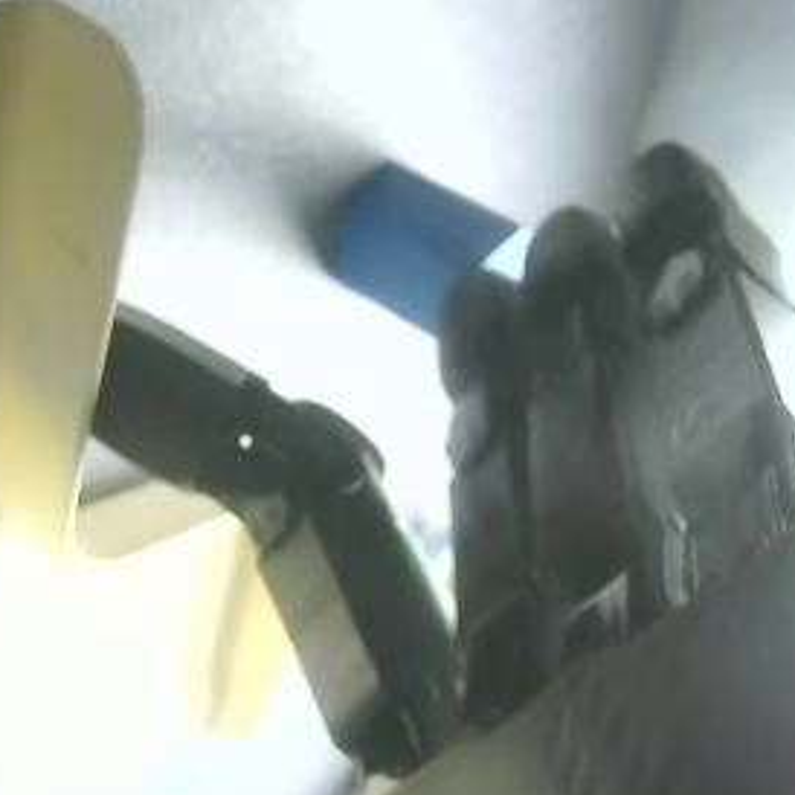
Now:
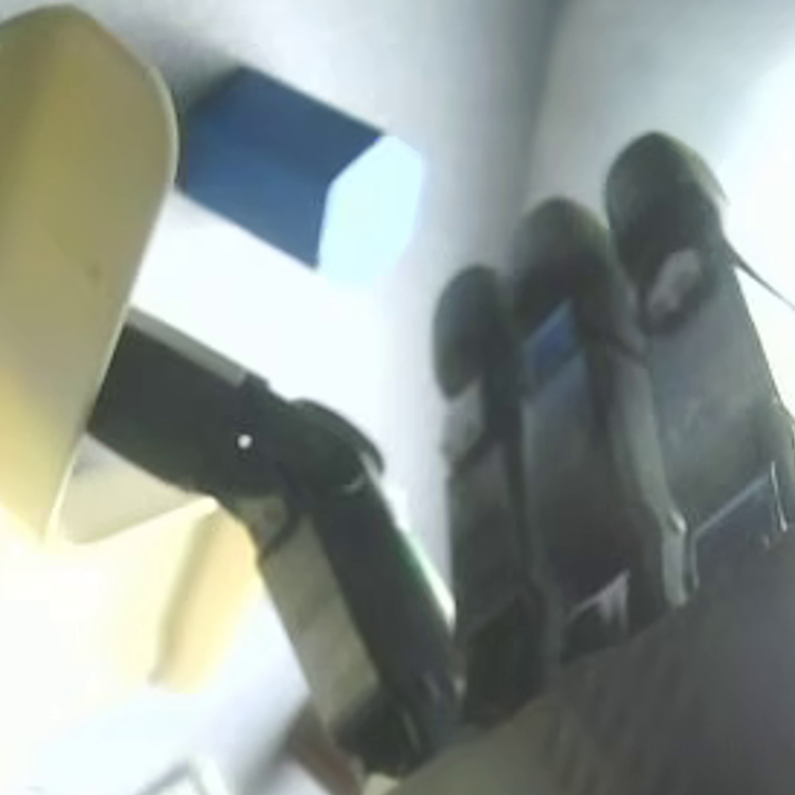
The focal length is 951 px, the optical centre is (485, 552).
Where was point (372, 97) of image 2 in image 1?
[493, 182]
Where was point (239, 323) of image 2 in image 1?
[359, 387]
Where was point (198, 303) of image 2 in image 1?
[328, 369]
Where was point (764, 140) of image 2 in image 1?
out of view
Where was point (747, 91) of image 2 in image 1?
out of view
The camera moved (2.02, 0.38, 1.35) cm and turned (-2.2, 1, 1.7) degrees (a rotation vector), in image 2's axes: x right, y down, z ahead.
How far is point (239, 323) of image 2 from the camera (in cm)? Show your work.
Match in image 1: (359, 387)
Lens distortion: small
Corrected for the turn = (359, 387) rotated by (2.2, -1, -1.7) degrees = (336, 353)
Disparity in x = 336 - 239 = 97 px
Pixels from centre = 336 - 485 = -149 px
Depth = (focal length * move right - pixels from centre * move ahead) / disparity = (951 * 2.02 - (-149) * 1.35) / 97 = (1921.02 - (-201.15)) / 97 = 2122.17 / 97 = 21.9 cm
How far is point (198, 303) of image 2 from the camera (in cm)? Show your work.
Match in image 1: (328, 369)
Lens distortion: small
Corrected for the turn = (328, 369) rotated by (2.2, -1, -1.7) degrees = (304, 335)
Disparity in x = 304 - 198 = 106 px
Pixels from centre = 304 - 485 = -181 px
Depth = (focal length * move right - pixels from centre * move ahead) / disparity = (951 * 2.02 - (-181) * 1.35) / 106 = (1921.02 - (-244.35)) / 106 = 2165.37 / 106 = 20.4 cm
